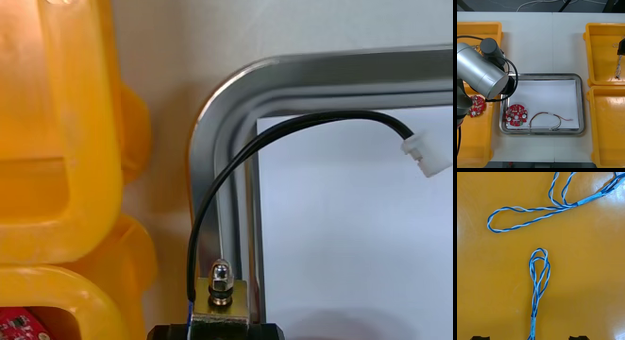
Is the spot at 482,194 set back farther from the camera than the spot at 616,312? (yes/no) no
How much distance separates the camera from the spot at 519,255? 149 mm
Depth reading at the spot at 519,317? 158 mm
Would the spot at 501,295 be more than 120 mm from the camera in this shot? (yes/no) yes
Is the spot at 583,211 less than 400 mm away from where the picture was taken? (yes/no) yes
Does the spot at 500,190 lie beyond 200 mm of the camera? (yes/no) no
